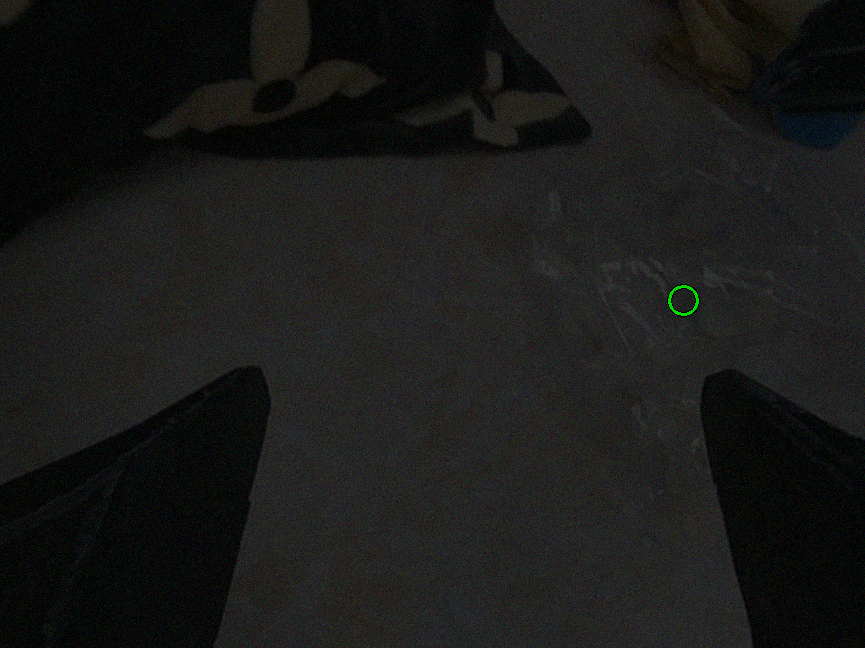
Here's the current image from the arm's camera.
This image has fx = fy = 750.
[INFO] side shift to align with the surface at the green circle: Right by 13.5cm
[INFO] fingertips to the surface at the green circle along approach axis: 24.7cm
